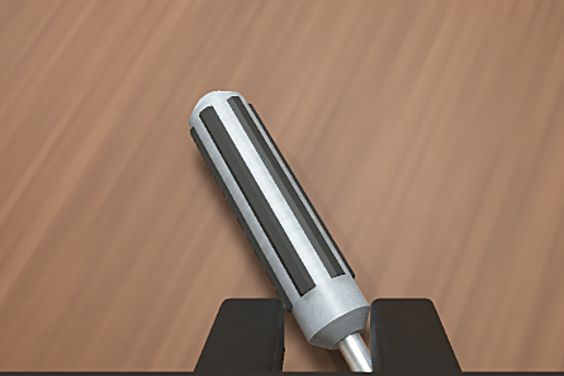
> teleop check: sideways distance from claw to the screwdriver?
0.3 inches to the left.
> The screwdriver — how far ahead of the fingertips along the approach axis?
~0.5 inches.
